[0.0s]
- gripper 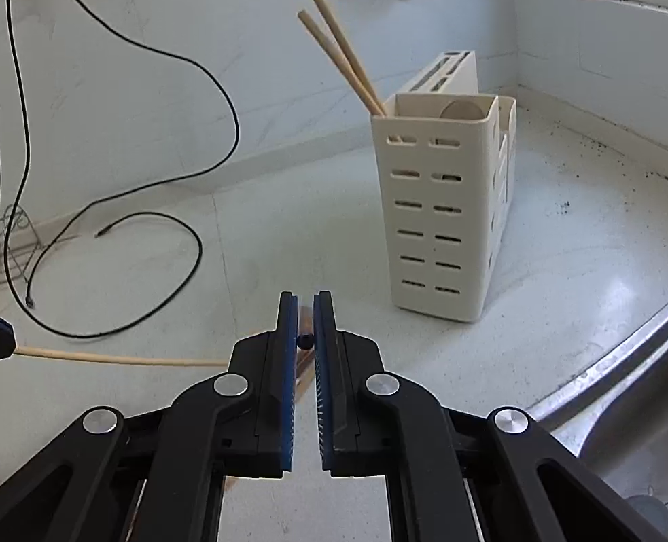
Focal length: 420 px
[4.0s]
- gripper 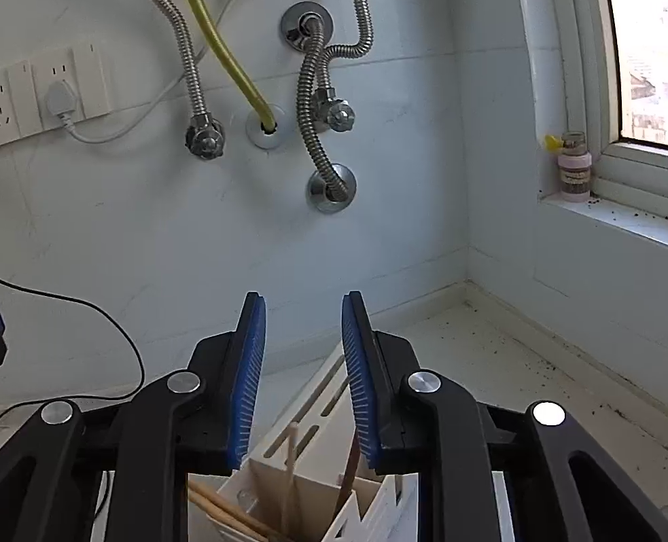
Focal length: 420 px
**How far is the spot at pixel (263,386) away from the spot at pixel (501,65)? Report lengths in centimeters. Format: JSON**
{"estimate_cm": 53.8}

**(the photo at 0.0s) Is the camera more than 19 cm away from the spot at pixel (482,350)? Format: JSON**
{"estimate": true}

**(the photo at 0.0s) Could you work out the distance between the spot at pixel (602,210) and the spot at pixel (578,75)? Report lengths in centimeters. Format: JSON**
{"estimate_cm": 27.0}

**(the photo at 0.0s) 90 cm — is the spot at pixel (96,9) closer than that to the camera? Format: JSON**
{"estimate": true}

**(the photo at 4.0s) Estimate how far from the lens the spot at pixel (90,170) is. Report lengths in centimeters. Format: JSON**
{"estimate_cm": 41.8}

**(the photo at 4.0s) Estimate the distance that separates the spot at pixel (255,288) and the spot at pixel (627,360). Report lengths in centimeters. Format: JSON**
{"estimate_cm": 48.7}

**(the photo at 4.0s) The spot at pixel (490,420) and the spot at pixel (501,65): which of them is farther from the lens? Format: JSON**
{"estimate": "spot at pixel (501,65)"}

